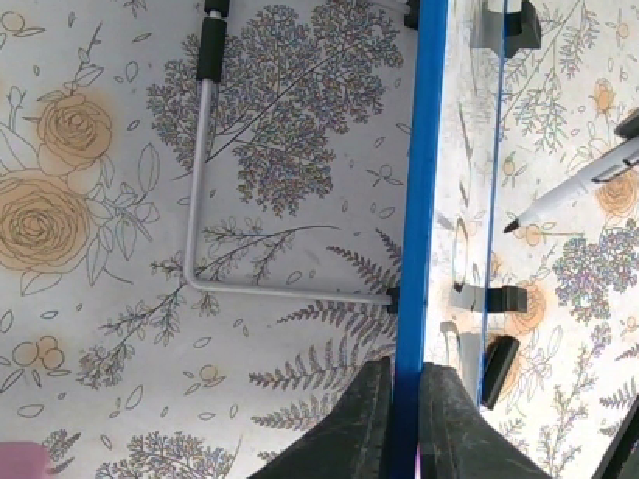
* **farther from viewpoint the spot at pixel (405,400) vs the spot at pixel (453,39):** the spot at pixel (453,39)
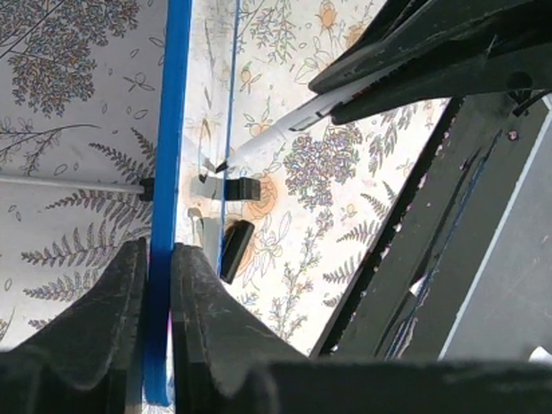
* **farther from viewpoint the spot at pixel (87,184) vs the spot at pixel (511,182):** the spot at pixel (511,182)
